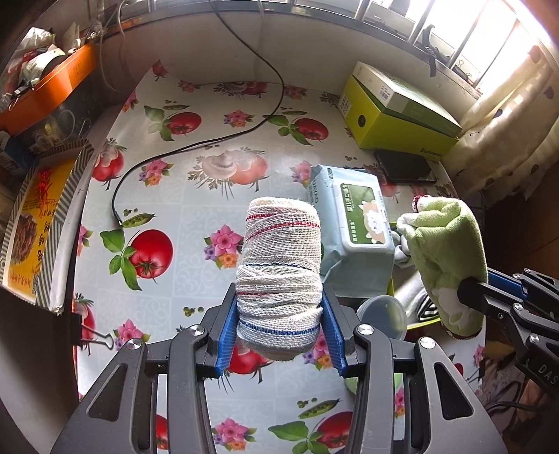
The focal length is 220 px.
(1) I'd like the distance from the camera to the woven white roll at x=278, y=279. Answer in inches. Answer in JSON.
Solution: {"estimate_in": 3.7}
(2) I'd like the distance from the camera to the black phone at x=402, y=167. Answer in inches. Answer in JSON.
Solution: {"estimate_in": 14.6}
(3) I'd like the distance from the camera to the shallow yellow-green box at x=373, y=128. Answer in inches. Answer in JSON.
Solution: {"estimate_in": 13.0}
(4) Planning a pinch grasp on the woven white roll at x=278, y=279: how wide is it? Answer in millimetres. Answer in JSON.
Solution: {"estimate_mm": 40}
